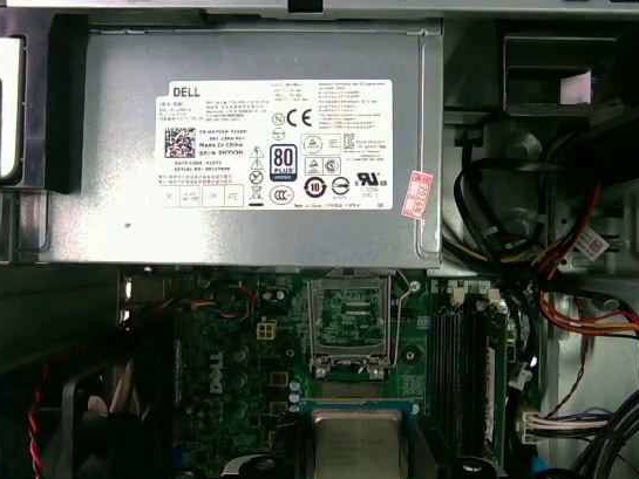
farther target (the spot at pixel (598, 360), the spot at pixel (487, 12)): spot at pixel (598, 360)
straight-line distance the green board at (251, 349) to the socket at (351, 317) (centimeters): 6.5
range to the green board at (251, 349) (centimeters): 29.0
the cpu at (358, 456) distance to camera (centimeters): 14.9
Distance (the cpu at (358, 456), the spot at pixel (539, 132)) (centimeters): 23.9
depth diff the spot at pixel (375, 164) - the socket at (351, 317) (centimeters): -13.9
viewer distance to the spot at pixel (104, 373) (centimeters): 18.2
